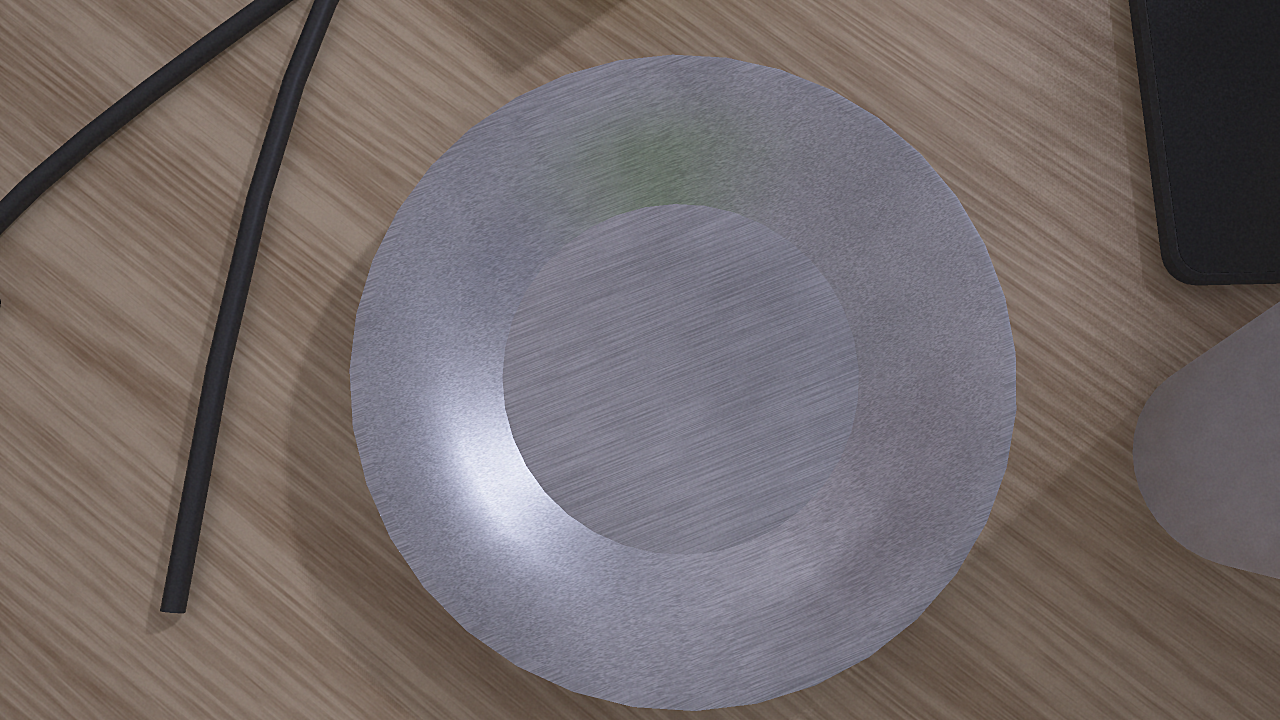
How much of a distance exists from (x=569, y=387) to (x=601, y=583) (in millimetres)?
58

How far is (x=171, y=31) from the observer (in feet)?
1.077

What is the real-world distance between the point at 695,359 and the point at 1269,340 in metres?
0.146

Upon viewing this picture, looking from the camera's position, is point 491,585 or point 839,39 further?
point 839,39

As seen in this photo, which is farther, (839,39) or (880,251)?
(839,39)

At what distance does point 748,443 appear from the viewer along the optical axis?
11.72 inches

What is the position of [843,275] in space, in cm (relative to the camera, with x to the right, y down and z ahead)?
(6.1, -2.5, 30.6)

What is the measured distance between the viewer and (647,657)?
0.897 feet

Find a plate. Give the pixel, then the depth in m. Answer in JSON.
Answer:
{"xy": [683, 382], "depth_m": 0.301}

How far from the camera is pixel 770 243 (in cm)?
31.0

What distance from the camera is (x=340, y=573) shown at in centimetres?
29.5

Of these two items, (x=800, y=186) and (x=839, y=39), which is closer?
(x=800, y=186)

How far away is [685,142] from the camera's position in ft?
1.011

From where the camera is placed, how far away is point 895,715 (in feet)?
0.941

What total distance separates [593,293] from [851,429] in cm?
8.7

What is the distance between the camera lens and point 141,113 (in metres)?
0.323

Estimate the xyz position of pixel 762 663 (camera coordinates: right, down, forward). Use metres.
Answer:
(0.033, 0.081, 0.271)

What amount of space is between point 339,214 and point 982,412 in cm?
20.1
